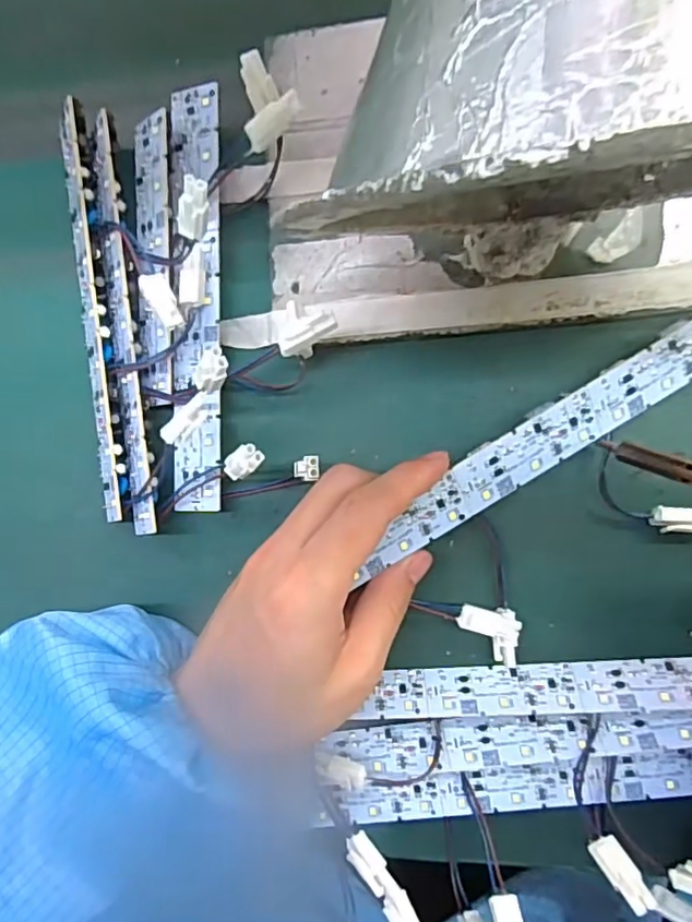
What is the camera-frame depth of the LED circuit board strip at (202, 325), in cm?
28.7
